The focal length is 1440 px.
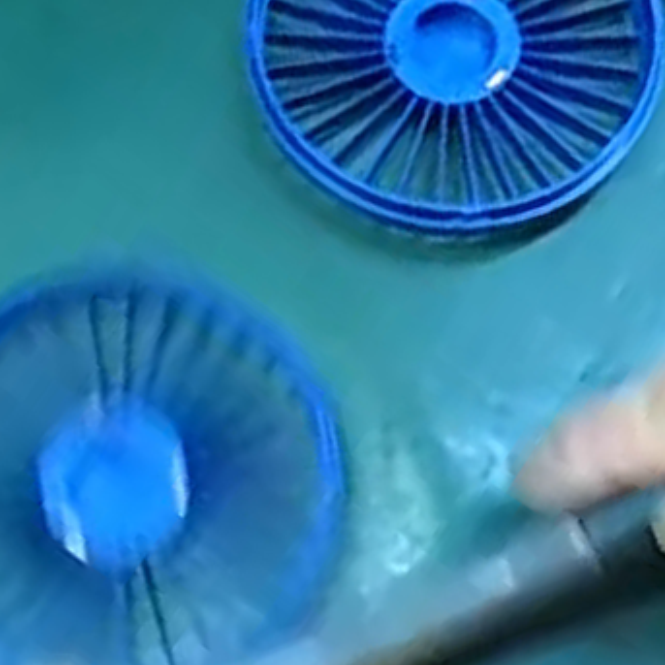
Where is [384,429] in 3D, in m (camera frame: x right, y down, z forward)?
(0.011, 0.020, 0.300)

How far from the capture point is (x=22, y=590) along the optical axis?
27.8 centimetres

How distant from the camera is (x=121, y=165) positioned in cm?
31.8

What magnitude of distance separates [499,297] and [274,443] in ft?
0.197

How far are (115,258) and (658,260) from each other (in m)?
0.118

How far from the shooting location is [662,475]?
0.254 meters

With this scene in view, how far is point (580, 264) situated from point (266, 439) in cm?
8.0

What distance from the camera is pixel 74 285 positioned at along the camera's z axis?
308mm

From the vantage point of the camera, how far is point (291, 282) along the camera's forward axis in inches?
12.22

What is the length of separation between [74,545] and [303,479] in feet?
0.157

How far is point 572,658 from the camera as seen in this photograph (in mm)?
285

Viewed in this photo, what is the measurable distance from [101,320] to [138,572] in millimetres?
57

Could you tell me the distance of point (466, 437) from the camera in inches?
11.89

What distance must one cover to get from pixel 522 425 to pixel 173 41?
0.378 feet

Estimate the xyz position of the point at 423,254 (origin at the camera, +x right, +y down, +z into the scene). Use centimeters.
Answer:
(2.0, -1.6, 31.7)

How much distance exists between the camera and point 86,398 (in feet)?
0.977

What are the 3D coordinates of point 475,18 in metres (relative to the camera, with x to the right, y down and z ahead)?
(0.031, -0.068, 0.325)

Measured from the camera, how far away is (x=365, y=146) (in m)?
0.317
